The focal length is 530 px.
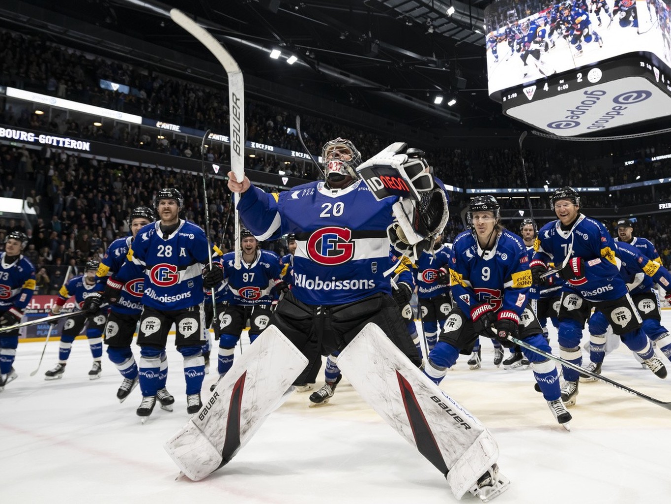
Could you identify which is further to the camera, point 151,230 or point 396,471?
point 151,230

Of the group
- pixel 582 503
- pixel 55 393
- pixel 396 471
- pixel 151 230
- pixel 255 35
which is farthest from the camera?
pixel 255 35

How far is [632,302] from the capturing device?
16.8 feet

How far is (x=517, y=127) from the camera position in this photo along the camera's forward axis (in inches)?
1276

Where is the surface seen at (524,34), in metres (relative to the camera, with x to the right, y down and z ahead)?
(4.05, -4.66, 11.23)

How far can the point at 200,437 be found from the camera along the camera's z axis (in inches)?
102

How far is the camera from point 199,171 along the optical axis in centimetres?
2024

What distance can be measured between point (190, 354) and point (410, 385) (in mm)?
2463

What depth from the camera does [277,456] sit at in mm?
2994

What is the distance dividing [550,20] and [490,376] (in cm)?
824

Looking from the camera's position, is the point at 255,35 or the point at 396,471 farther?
the point at 255,35

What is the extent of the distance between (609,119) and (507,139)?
22.0 m

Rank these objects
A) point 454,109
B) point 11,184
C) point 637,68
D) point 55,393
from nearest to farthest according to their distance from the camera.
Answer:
point 55,393, point 637,68, point 11,184, point 454,109

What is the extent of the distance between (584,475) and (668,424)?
4.93 feet

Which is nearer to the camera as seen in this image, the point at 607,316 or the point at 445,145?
the point at 607,316

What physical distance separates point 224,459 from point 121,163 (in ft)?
59.5

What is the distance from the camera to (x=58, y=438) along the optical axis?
3.56 meters

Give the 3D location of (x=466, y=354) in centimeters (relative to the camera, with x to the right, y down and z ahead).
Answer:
(104, 81, 417)

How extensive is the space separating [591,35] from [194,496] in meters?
10.9

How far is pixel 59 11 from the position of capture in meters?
17.7

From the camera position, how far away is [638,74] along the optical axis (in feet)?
31.6

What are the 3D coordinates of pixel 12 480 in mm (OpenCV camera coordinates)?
(-1623, 1144, 2647)

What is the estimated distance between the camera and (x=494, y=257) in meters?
3.82
